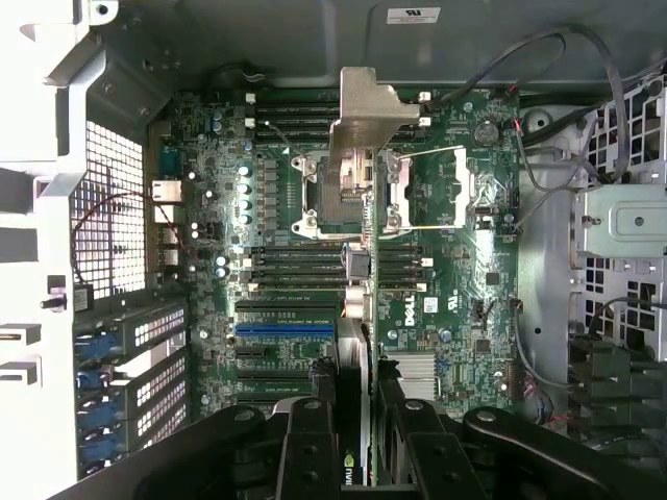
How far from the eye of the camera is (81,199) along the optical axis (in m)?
0.234

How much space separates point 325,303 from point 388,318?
0.055 meters

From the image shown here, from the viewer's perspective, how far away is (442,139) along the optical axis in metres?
0.347

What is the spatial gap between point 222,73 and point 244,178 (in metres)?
0.084

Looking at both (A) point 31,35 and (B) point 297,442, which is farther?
(A) point 31,35

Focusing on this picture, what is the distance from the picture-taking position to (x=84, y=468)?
0.770ft

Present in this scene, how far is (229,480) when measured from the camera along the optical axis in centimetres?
9.4

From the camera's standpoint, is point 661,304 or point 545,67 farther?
point 545,67

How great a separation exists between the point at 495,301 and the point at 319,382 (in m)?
0.262

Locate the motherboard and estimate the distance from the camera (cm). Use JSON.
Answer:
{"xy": [448, 302], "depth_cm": 35.1}

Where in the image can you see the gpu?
[356,302]

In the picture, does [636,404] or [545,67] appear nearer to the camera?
[636,404]

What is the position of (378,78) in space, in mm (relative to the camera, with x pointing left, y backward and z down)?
(-38, -335, -145)

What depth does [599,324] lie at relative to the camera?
33.8cm

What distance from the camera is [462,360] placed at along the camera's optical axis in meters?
0.352

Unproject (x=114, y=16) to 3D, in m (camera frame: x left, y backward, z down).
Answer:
(0.111, -0.206, -0.122)

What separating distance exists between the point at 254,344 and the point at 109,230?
151 mm

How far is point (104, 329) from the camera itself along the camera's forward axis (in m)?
0.249

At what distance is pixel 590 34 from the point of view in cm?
25.2
